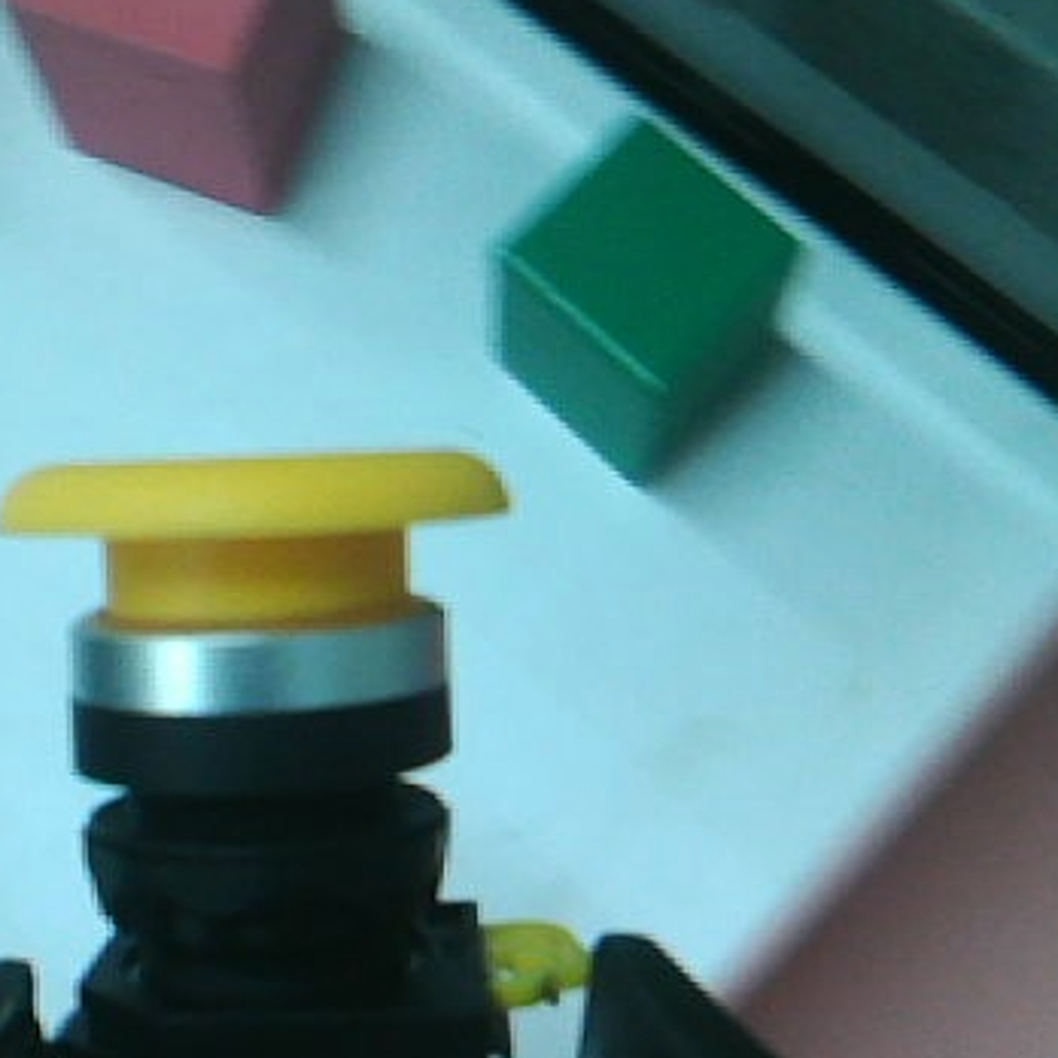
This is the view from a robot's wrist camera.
(1) How far away does the green cube at (x=639, y=281) sit from the point where this was shot?
Solution: 298 millimetres
(2) What gripper opening do I need for the green cube at (x=639, y=281)?
Solution: 58 millimetres
